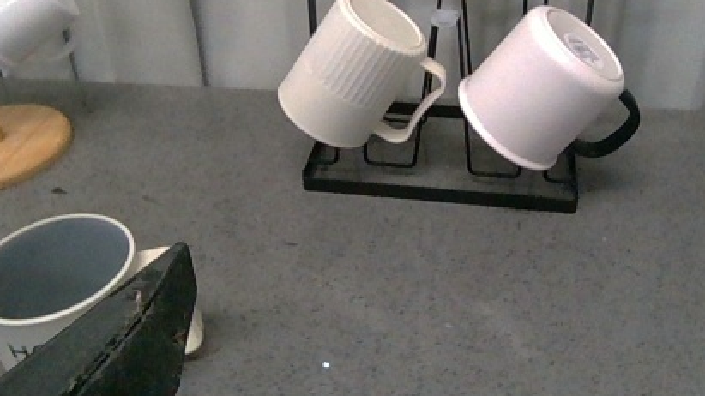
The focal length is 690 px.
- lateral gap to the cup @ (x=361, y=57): left by 4 cm
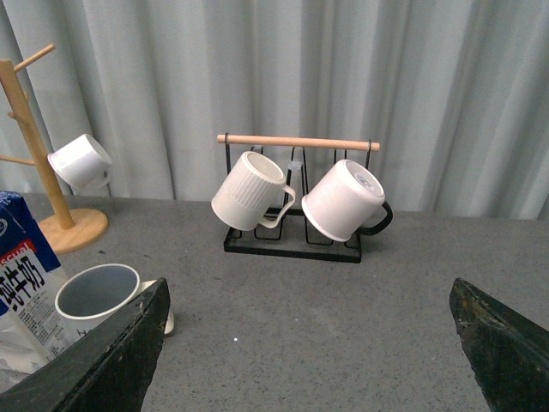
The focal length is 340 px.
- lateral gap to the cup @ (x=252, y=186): left by 4 cm
